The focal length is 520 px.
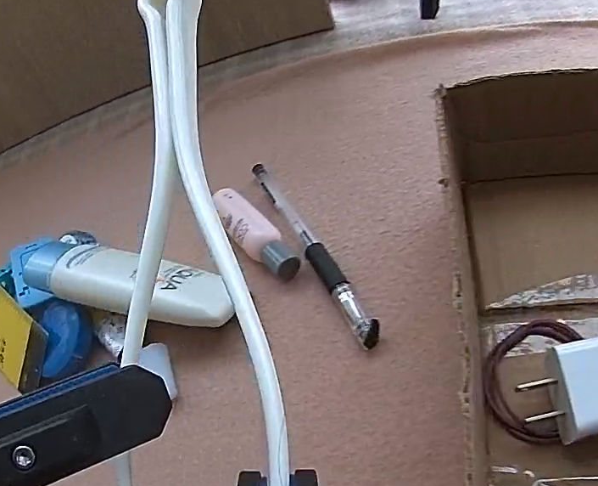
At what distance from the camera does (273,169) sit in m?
0.33

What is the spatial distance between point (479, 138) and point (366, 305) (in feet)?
0.33

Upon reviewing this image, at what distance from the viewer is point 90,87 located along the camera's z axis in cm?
47.7

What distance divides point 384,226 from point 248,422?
4.81 inches

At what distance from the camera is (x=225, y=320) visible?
251 mm

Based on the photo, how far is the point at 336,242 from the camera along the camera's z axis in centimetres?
27.8

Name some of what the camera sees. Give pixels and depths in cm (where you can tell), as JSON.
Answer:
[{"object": "white cable", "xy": [181, 119]}, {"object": "tabletop", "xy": [359, 119], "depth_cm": 33.4}]

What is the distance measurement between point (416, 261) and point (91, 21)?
372mm

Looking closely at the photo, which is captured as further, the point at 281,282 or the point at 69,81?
the point at 69,81

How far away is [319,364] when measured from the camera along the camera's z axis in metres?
0.24

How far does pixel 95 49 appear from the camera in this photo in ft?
1.47

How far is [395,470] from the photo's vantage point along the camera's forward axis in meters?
0.20

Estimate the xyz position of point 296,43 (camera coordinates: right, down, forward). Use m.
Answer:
(-0.001, -0.173, 0.429)

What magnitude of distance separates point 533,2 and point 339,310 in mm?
320

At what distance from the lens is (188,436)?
0.24 m

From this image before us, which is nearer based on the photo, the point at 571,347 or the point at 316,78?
the point at 571,347

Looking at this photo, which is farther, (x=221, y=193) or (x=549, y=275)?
(x=221, y=193)

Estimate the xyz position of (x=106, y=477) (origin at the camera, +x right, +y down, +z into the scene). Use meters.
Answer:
(-0.100, 0.118, 0.237)
